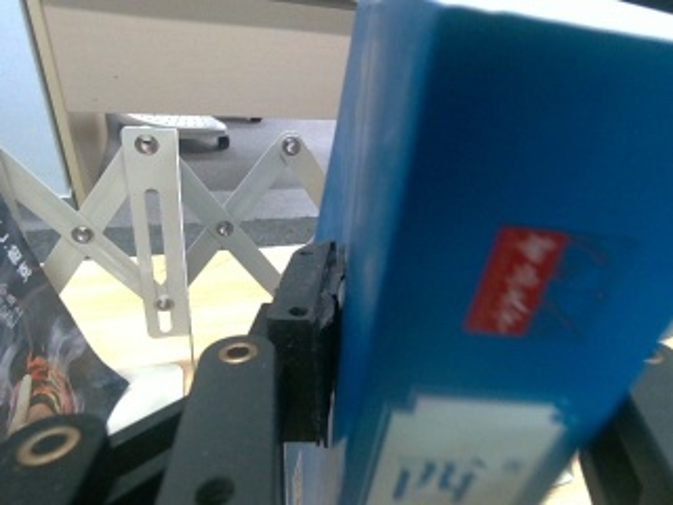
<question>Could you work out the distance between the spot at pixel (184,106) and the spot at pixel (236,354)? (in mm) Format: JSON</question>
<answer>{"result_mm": 1418}</answer>
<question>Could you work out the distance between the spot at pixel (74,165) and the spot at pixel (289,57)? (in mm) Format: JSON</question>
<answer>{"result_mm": 697}</answer>
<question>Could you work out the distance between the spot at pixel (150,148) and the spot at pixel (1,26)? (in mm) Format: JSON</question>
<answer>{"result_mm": 1224}</answer>
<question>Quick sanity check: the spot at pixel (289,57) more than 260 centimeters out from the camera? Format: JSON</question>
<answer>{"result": false}</answer>
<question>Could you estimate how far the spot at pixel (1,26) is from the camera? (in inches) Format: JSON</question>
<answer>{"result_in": 43.5}</answer>
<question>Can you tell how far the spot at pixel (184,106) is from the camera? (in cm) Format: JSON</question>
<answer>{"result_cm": 135.3}</answer>
